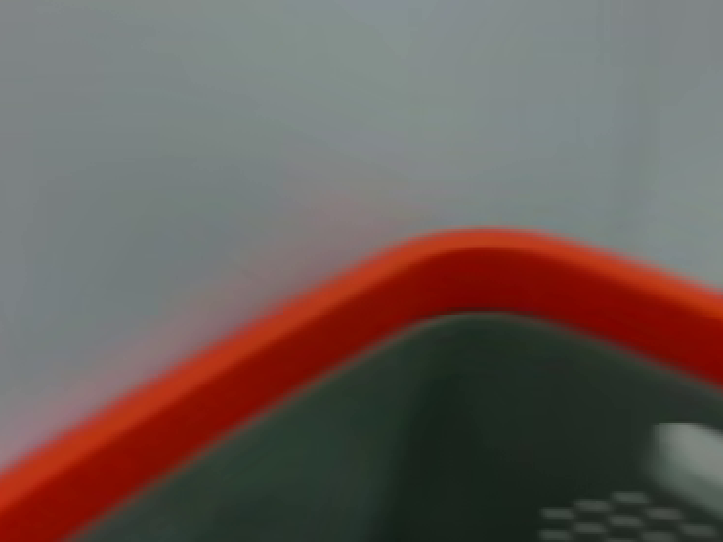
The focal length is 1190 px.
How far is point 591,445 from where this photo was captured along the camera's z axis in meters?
0.365

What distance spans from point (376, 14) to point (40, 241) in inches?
4.19

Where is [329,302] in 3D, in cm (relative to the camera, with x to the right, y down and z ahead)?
(-0.9, 0.9, 32.5)

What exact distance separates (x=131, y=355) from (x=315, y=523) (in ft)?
0.309

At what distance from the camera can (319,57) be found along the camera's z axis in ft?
0.997

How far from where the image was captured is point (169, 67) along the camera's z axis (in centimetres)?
27.3

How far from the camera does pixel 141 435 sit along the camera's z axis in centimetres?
29.1

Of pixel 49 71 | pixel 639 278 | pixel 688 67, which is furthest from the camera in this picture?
pixel 688 67

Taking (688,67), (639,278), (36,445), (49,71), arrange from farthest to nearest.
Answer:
1. (688,67)
2. (639,278)
3. (36,445)
4. (49,71)

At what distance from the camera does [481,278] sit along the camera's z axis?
1.161ft

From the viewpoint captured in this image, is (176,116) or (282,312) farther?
(282,312)

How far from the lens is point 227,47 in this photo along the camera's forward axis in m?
0.282

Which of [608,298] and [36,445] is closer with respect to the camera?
[36,445]

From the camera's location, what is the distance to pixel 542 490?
0.384 m

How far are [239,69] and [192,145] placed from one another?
22mm

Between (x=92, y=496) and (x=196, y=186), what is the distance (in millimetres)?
80

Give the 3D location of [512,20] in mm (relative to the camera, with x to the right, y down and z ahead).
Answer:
(43, -72, 348)

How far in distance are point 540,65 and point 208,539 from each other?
17.3 centimetres

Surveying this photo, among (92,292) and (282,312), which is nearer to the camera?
(92,292)

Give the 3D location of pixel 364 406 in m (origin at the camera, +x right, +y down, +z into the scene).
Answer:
(0.001, 0.040, 0.352)

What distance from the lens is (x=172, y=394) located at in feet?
0.968

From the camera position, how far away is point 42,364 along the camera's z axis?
0.278 meters

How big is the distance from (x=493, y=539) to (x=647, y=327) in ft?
0.350
